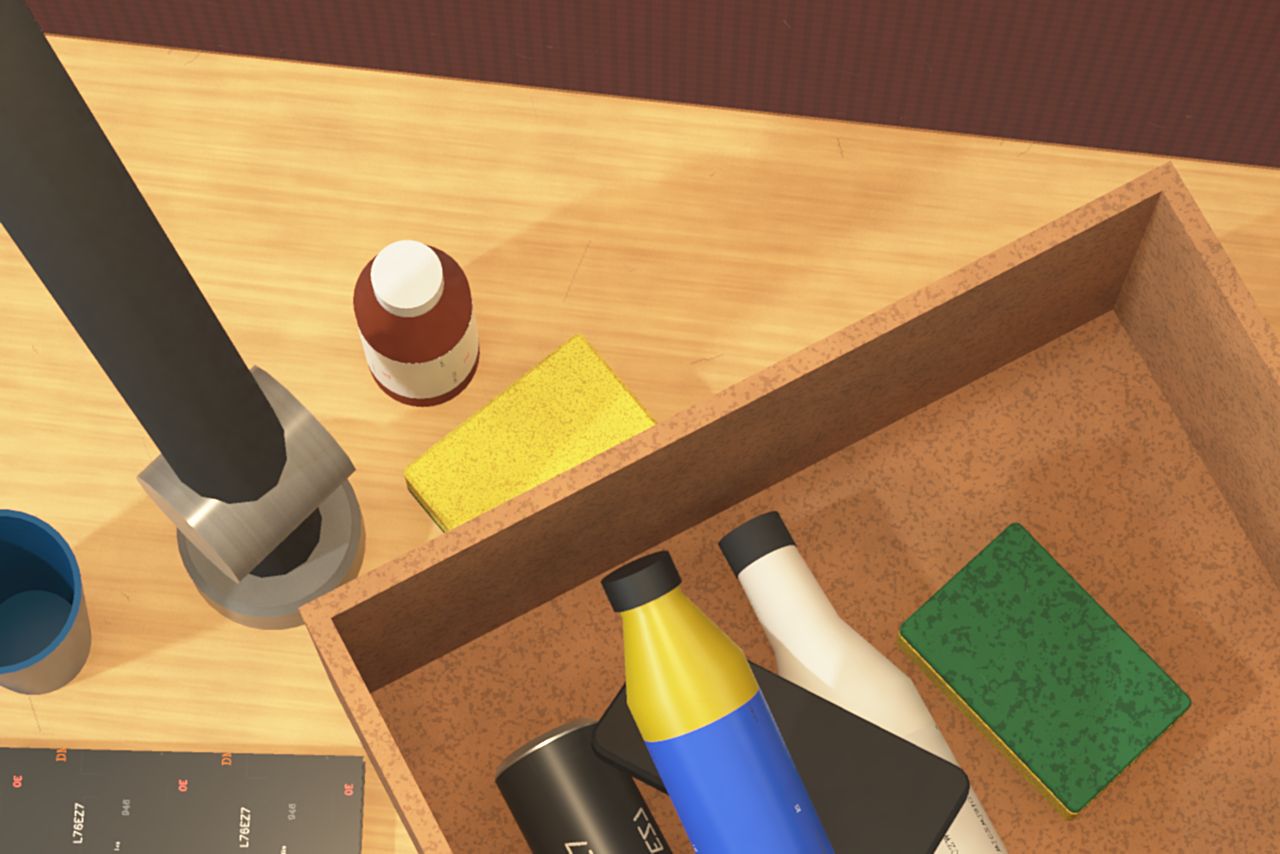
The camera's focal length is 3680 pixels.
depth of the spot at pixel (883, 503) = 1.64 metres
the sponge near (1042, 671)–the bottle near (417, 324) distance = 0.31 metres
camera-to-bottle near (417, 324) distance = 1.57 metres
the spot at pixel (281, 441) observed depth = 1.49 metres
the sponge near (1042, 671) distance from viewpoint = 1.59 metres
